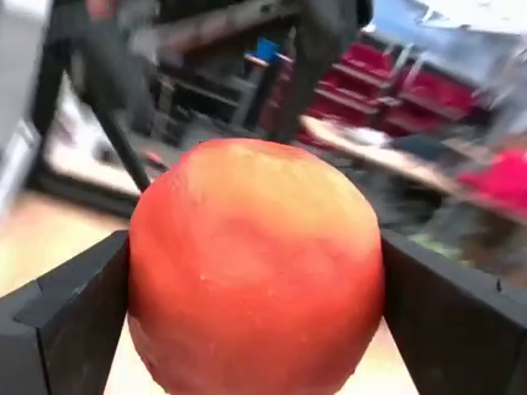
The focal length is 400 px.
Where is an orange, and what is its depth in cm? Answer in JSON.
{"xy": [259, 274], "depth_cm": 8.2}
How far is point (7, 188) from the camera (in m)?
0.532
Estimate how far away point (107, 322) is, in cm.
8.5
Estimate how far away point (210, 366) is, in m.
0.085
